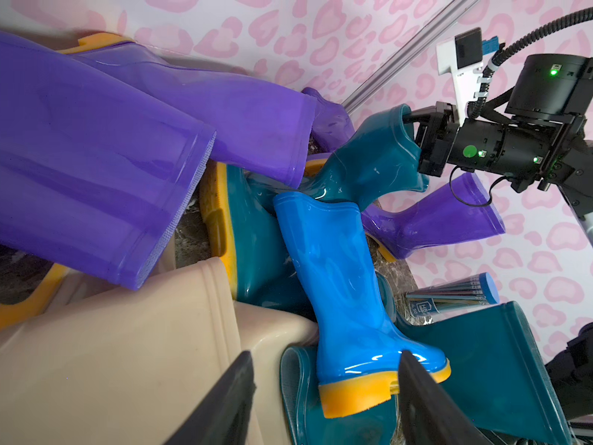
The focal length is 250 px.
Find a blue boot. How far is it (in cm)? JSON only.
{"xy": [361, 343], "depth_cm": 27.7}
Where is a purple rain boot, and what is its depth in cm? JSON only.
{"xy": [438, 221], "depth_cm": 50.2}
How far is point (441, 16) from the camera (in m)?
0.60
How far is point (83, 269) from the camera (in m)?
0.17
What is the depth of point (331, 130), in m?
0.63
